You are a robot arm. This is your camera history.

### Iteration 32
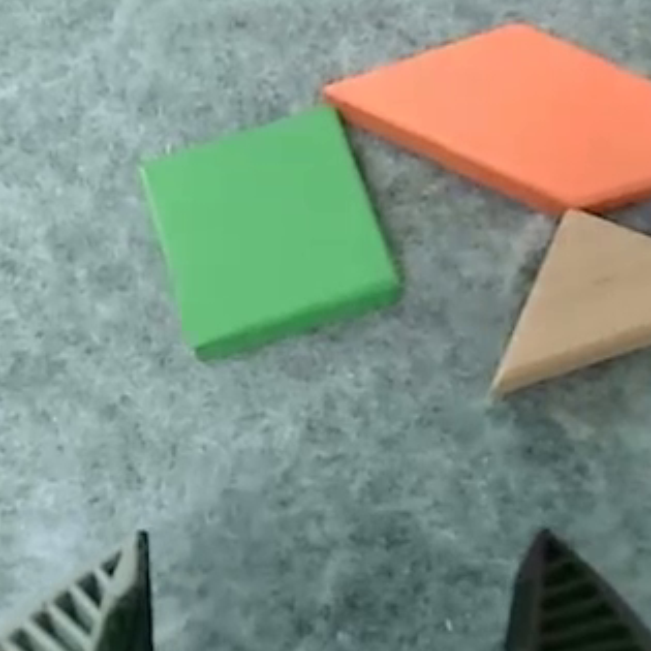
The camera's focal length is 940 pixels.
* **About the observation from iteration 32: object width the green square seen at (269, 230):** 0.033 m

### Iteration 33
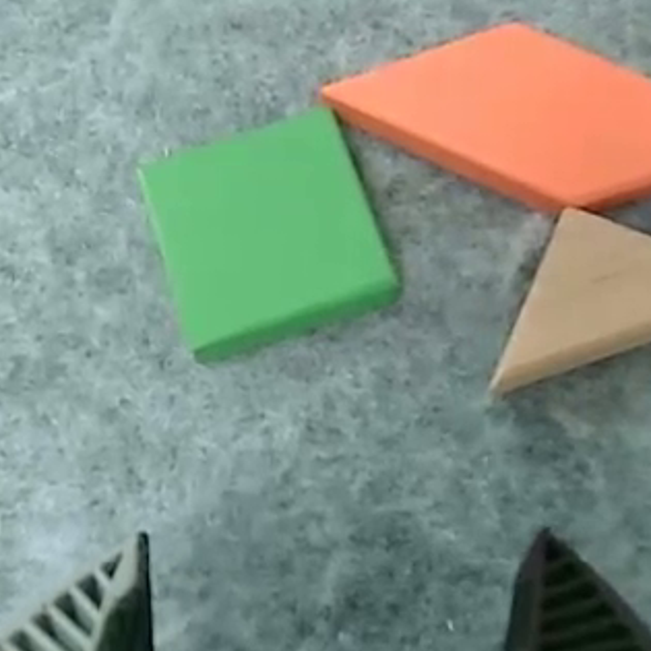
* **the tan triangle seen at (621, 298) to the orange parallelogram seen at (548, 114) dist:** 0.032 m
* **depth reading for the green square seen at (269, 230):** 0.144 m

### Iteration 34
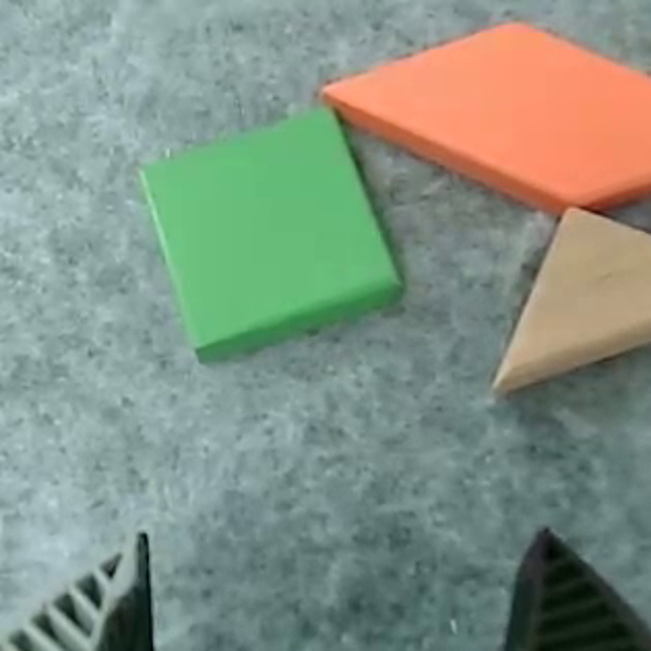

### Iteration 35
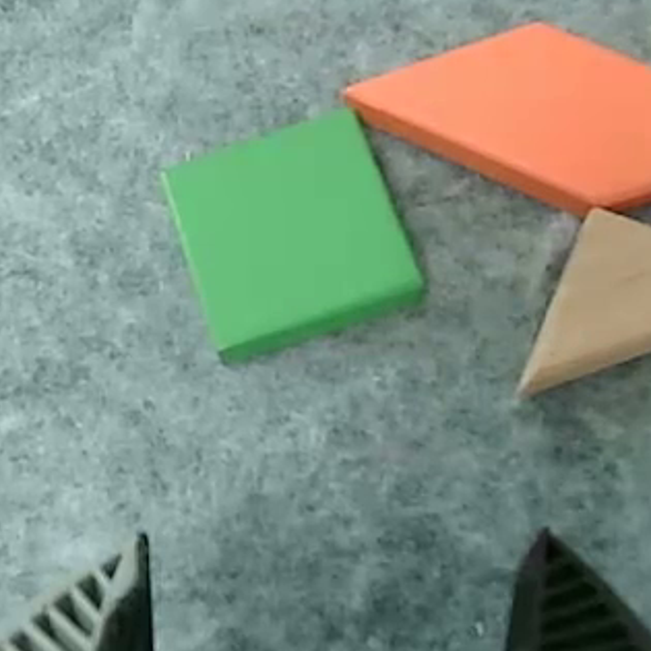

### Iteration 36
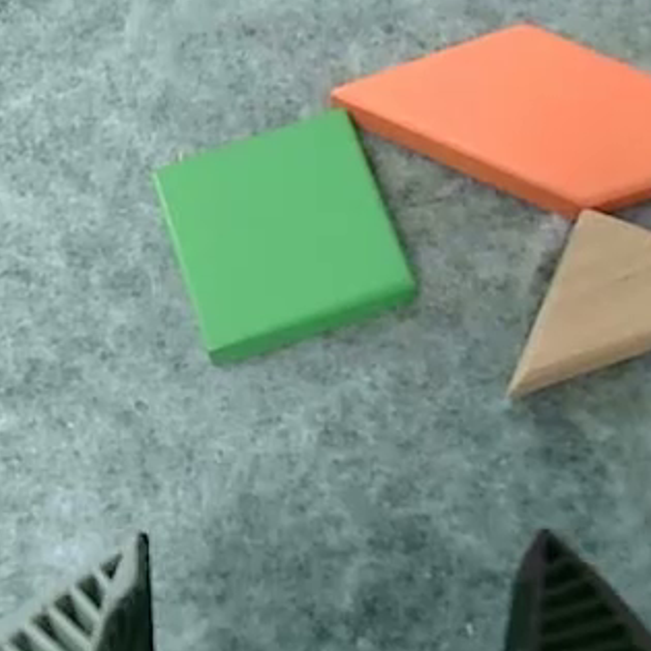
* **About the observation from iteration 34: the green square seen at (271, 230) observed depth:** 0.144 m
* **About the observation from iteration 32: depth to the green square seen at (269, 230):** 0.143 m
